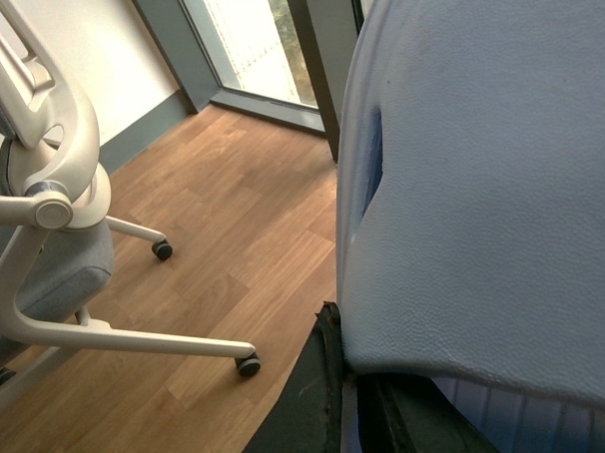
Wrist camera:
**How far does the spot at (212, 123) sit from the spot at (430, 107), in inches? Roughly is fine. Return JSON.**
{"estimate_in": 64}

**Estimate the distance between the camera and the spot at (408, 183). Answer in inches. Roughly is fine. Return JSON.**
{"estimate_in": 3}

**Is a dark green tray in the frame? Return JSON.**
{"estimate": false}

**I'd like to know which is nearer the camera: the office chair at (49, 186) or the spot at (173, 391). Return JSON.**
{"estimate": "office chair at (49, 186)"}

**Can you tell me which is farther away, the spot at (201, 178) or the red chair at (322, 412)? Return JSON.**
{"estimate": null}

